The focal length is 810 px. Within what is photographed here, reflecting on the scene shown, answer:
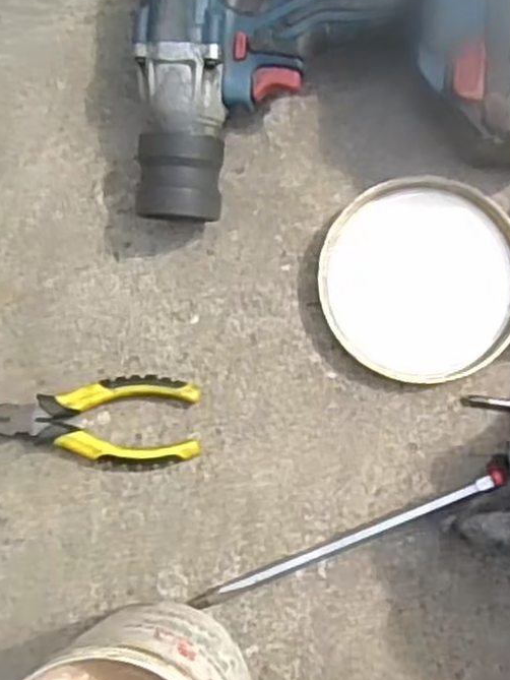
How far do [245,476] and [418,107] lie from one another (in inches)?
9.87

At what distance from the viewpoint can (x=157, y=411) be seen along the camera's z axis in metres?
0.503

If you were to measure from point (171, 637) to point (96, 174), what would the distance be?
28.2 cm

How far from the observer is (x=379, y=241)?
490mm

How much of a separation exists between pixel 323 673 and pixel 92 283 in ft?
0.893

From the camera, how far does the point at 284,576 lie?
0.486 m

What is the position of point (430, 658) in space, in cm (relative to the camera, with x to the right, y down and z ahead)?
(10.3, 18.5, 47.4)

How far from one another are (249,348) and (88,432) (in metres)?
0.107

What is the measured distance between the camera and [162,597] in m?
0.491

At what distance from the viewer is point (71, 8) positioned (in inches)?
20.91

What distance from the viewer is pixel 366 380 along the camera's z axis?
19.45 inches

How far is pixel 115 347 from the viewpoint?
510mm

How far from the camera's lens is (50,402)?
0.493m

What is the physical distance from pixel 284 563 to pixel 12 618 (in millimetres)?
166

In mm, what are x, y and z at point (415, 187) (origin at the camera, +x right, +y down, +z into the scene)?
(99, -94, 491)

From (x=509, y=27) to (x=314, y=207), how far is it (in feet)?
0.505

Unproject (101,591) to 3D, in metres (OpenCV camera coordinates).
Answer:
(-0.091, 0.149, 0.495)

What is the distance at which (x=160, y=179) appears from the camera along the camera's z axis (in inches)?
18.57
